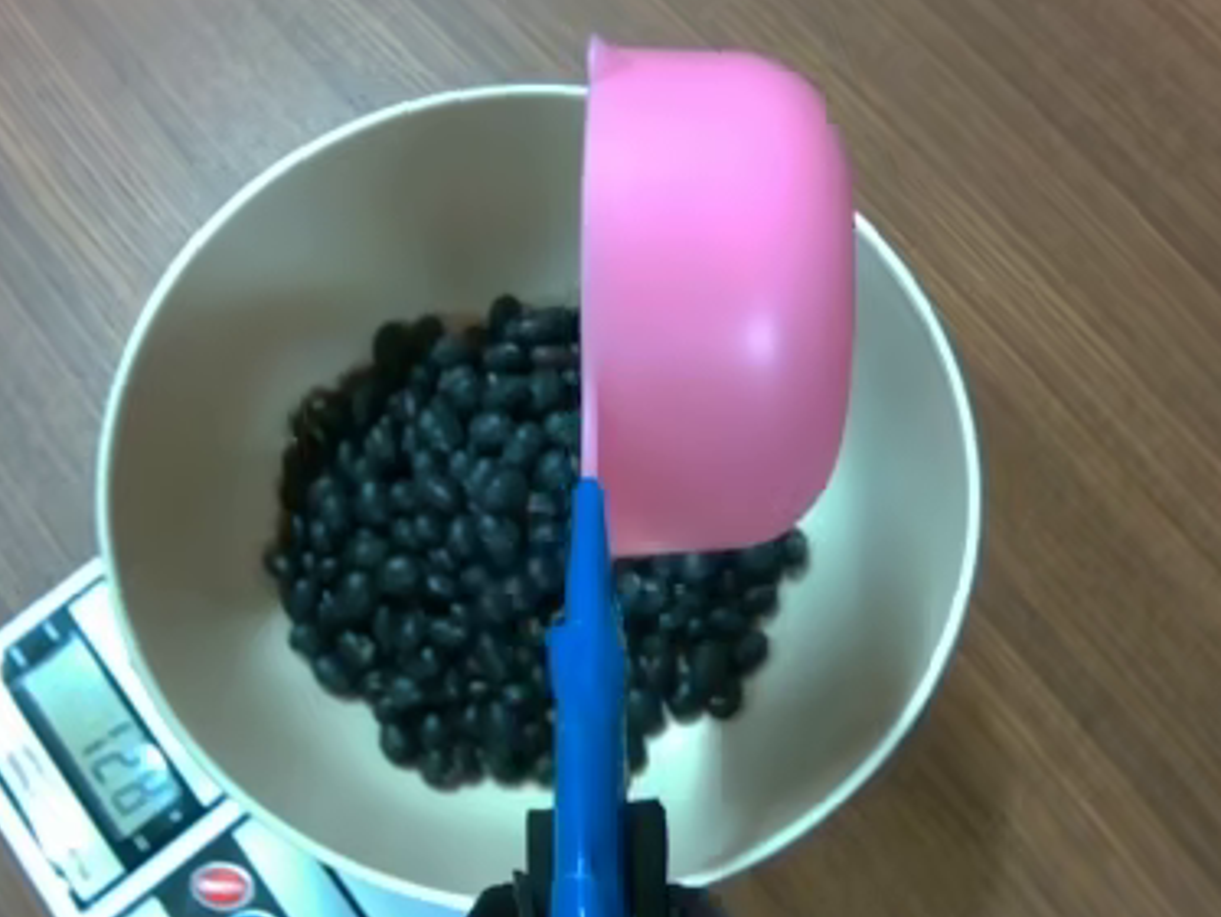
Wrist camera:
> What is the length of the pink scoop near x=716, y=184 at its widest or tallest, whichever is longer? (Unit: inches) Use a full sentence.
The longest visible dimension of the pink scoop near x=716, y=184 is 2.6 inches.
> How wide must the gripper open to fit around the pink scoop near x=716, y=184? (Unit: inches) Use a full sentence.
The real width of the pink scoop near x=716, y=184 is roughly 1.4 inches.
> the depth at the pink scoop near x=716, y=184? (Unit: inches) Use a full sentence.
The pink scoop near x=716, y=184 sits 5.2 inches from the camera.
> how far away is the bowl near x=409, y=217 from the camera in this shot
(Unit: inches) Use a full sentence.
The distance from the camera to the bowl near x=409, y=217 comes out to 9.6 inches.
